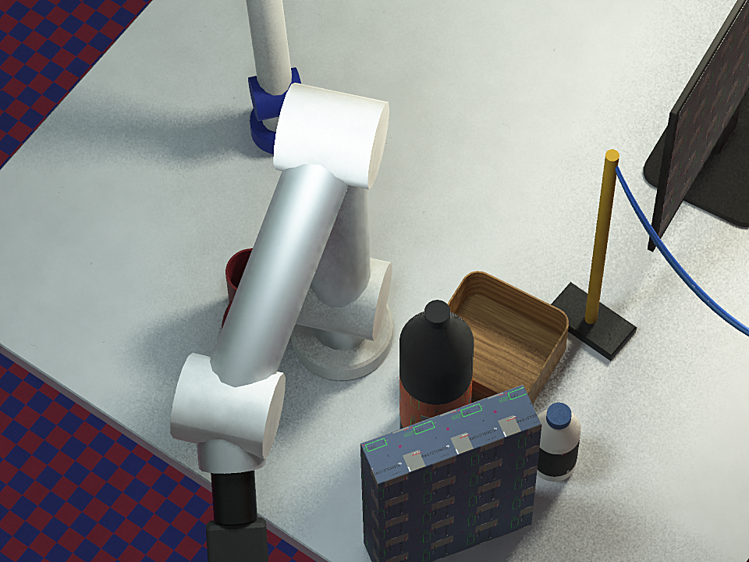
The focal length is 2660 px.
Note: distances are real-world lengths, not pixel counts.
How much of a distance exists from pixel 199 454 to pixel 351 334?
341mm

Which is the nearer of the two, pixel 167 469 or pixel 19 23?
pixel 167 469

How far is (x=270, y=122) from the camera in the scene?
3482 millimetres

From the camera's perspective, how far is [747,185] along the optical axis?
11.417 feet

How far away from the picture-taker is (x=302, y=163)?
2.927 metres

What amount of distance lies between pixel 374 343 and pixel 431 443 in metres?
0.369

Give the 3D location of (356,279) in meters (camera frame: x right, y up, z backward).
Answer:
(-0.022, 0.001, -3.191)

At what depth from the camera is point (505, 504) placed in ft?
10.417

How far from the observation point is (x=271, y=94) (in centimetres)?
342.8

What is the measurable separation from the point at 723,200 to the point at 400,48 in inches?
19.20

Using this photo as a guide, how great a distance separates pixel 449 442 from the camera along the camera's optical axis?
9.843ft

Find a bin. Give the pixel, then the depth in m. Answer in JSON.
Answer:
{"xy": [509, 335], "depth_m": 3.386}

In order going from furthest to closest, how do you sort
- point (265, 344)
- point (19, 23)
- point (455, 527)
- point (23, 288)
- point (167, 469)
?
point (19, 23) > point (167, 469) > point (23, 288) > point (455, 527) > point (265, 344)

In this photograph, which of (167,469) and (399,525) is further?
(167,469)

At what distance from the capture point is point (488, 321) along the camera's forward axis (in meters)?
3.396

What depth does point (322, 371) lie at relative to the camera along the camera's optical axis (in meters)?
3.345

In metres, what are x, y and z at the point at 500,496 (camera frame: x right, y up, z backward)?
(0.149, -0.256, -3.147)

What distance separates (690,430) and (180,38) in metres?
0.884
